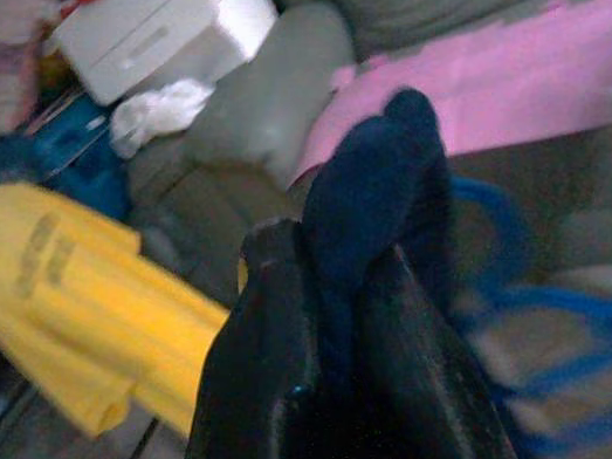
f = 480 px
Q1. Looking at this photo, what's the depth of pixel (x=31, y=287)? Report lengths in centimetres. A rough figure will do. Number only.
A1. 58

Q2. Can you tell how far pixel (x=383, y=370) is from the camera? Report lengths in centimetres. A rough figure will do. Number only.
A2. 6

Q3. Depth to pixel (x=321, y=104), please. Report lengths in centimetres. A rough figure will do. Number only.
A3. 94

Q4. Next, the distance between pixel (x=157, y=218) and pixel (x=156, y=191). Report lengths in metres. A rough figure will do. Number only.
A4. 0.07

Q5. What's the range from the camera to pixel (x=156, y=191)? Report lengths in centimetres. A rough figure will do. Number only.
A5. 99

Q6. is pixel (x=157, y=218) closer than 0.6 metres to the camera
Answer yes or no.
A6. no

